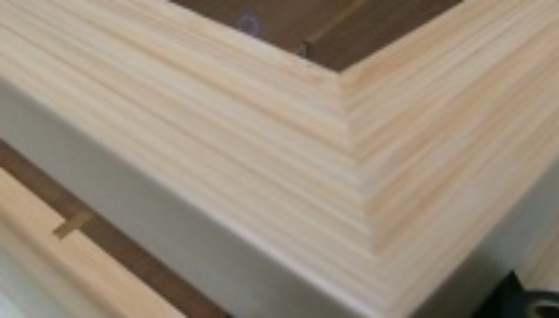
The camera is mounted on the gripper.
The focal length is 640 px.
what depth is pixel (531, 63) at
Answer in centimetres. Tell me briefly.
Seen from the camera, pixel (531, 63) lies at a depth of 8.2 centimetres.
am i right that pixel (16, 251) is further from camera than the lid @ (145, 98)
Yes
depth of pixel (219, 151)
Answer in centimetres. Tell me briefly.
Pixel (219, 151) appears at a camera distance of 7.2 centimetres.
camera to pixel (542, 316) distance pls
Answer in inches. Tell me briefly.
The estimated depth of pixel (542, 316) from the camera is 2.8 inches.
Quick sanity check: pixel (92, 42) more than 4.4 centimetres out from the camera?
Yes
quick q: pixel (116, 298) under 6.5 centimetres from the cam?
No
